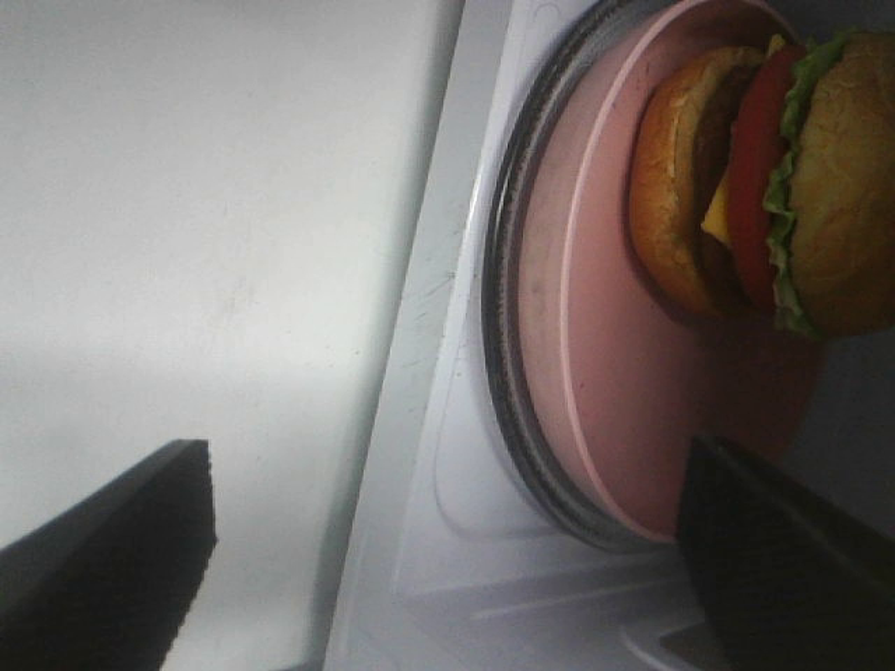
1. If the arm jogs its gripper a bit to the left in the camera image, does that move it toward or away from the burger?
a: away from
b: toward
a
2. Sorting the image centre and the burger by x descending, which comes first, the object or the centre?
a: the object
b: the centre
a
